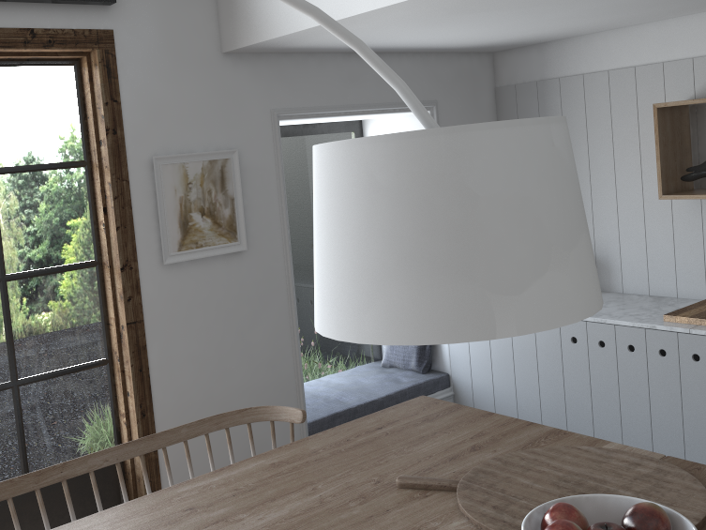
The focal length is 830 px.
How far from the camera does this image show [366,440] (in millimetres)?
2651

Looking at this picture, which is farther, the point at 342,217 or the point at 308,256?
the point at 308,256

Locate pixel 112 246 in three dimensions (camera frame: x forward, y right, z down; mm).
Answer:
(3488, -1021, -79)

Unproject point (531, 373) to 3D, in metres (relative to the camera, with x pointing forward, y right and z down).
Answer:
(4.39, 0.92, 0.56)

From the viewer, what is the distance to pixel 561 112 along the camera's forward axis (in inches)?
183

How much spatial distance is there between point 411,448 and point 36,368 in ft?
5.64

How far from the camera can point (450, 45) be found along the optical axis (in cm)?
433

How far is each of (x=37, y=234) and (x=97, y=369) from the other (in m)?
0.64

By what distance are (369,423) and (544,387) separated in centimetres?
179

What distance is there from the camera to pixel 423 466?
7.89ft

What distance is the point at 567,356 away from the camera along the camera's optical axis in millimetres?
4192

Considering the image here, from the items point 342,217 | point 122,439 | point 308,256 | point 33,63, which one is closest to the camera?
point 342,217

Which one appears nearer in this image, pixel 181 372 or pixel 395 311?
pixel 395 311

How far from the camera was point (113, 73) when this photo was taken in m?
3.39

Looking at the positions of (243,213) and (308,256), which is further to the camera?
(308,256)

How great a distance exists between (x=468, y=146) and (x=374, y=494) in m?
1.37

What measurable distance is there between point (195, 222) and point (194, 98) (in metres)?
0.56

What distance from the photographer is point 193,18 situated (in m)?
3.62

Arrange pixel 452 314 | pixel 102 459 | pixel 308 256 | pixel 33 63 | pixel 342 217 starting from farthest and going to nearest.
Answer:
1. pixel 308 256
2. pixel 33 63
3. pixel 102 459
4. pixel 342 217
5. pixel 452 314

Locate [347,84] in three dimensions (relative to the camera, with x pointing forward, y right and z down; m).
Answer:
(4.22, -0.03, -0.93)

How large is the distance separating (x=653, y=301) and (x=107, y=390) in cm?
269

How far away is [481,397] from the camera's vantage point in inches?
184

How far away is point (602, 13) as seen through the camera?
3650 millimetres
